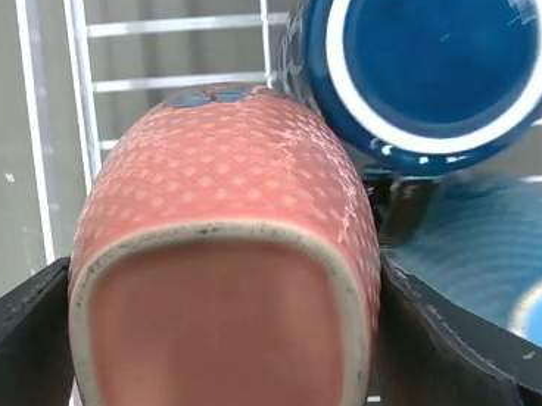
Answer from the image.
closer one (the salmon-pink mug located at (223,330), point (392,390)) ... salmon-pink mug located at (223,330)
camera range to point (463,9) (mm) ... 180
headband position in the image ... Not found
